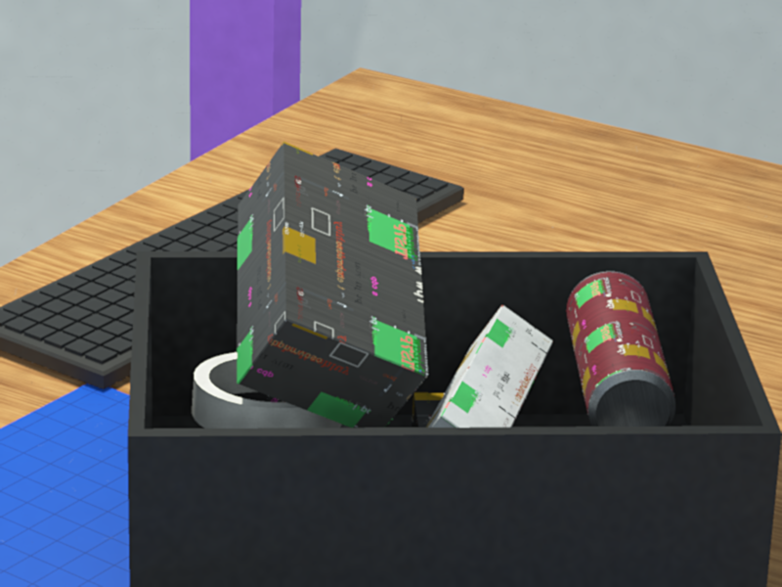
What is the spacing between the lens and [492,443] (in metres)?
1.60

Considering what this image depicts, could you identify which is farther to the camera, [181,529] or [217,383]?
[217,383]

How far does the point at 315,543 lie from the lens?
1624mm

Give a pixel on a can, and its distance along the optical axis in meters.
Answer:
(619, 353), 1.676 meters

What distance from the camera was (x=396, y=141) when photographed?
2.34m

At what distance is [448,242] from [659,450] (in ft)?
1.86

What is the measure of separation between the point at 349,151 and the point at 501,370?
24.36 inches

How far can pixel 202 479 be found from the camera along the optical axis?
1.60m

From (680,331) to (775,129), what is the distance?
2.53 m

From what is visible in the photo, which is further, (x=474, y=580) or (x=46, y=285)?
(x=46, y=285)

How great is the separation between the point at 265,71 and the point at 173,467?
6.219ft

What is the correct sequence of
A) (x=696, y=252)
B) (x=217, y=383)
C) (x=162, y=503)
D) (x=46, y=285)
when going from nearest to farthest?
(x=162, y=503) < (x=217, y=383) < (x=696, y=252) < (x=46, y=285)

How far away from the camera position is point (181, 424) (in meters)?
1.85

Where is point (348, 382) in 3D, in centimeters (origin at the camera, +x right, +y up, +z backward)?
(-2.5, -5.3, -164.8)

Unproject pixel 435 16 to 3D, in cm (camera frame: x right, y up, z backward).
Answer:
(7.7, 48.0, -478.8)

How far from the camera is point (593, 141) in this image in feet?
7.73

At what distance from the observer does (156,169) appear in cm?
412.2

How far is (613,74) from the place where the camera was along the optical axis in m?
4.55
